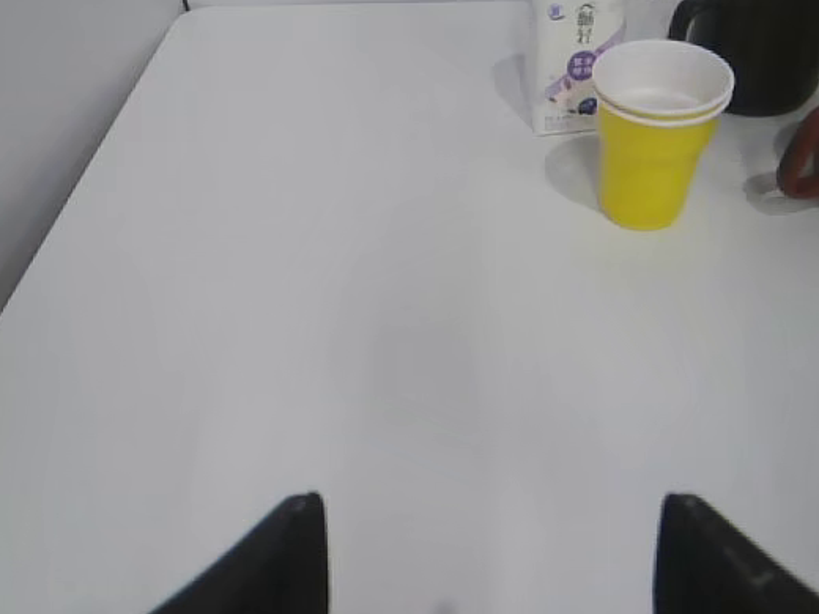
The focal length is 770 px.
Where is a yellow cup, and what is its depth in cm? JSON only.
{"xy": [663, 92], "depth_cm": 43.1}
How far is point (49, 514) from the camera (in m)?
0.330
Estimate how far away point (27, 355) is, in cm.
39.1
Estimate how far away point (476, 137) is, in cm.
51.4
